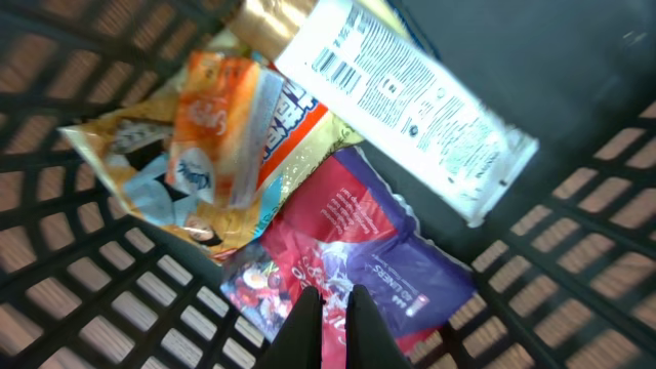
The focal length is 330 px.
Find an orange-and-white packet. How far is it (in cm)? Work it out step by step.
Pixel: (231, 91)
Edges: (204, 200), (239, 57)
Apparent size = √((239 − 204)² + (200 − 57)²) = 147 px
Real size ≈ 7.4 cm
Depth = focal length × real size ÷ apparent size = 330 × 7.4 ÷ 147 = 16.6 cm
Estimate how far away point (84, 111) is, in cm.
15.8
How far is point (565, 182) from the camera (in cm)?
22.5
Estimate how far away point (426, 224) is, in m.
0.250
